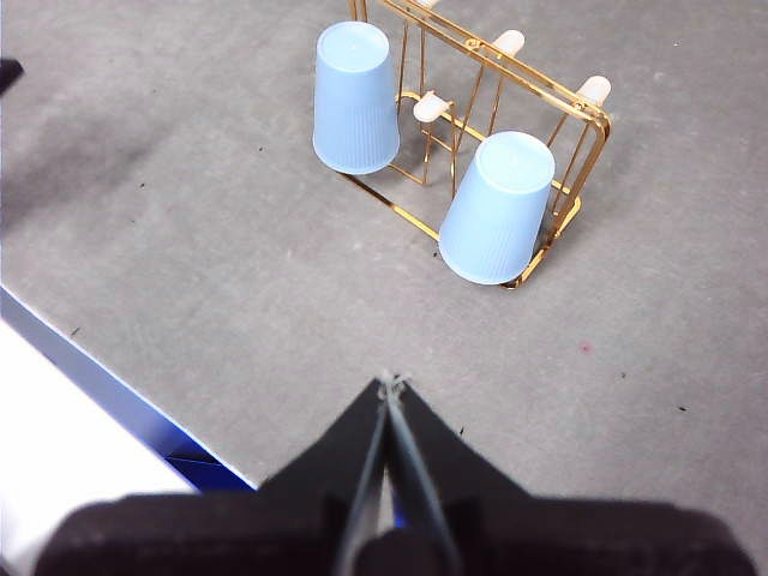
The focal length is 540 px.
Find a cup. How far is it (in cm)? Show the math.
Location: (355, 138)
Edges: (315, 97), (394, 97)
Span in the image = 394 - 315 = 79 px
True span ≈ 6.4 cm
Distance from the camera = focal length * true span / span in the image = 540 * 6.4 / 79 = 43.7 cm
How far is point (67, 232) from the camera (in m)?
0.515
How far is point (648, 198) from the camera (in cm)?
53.5
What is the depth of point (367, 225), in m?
0.523
